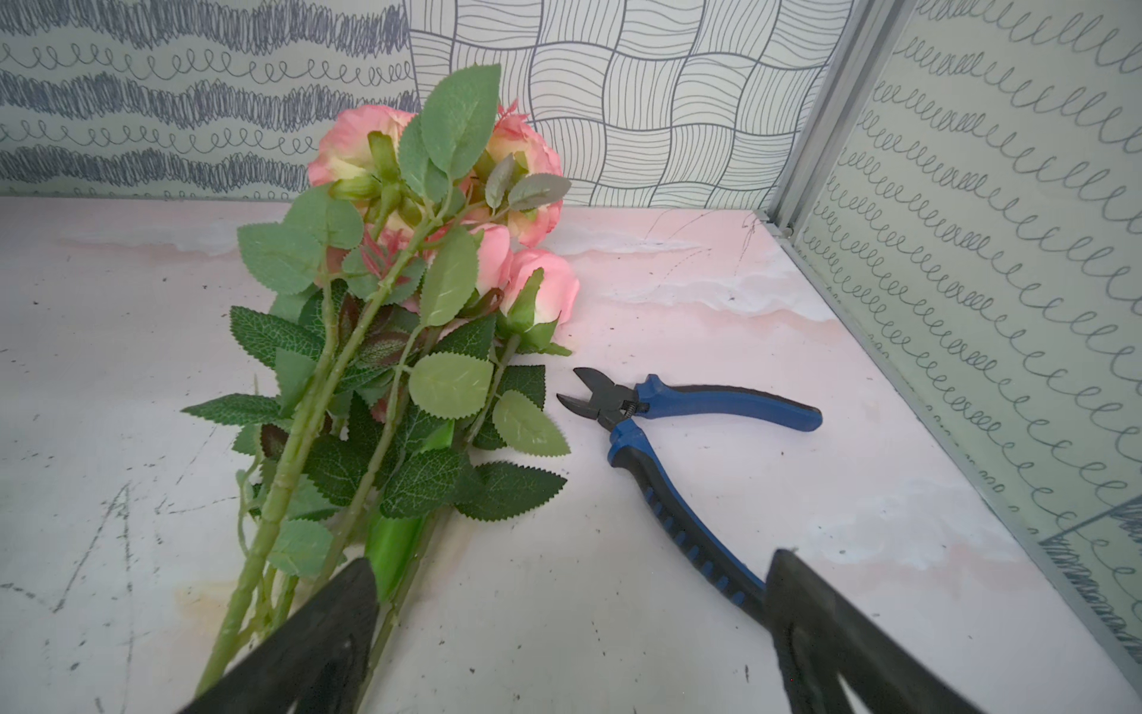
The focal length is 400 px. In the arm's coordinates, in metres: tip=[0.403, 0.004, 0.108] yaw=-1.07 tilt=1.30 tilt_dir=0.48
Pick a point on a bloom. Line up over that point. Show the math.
Bloom: pixel (342, 162)
Spot straight below the gripper: (549, 672)
Gap right in the image ≈ -0.122 m
Gap up in the image ≈ 0.182 m
Image right, in the arm's axes = (cos(yaw), sin(yaw)) = (cos(-1.07), sin(-1.07)) = (0.480, -0.877)
Image up, in the arm's axes = (-sin(yaw), cos(yaw)) = (0.877, 0.480)
Move = gap right × image right + gap up × image up = -0.122 × (0.480, -0.877) + 0.182 × (0.877, 0.480) = (0.101, 0.194) m
New position = tip + move = (0.403, 0.004) + (0.101, 0.194) = (0.504, 0.198) m
Length of the move = √(0.101² + 0.194²) = 0.219 m
Already lined up (within 0.02 m)? 0.219 ≥ 0.02, so no
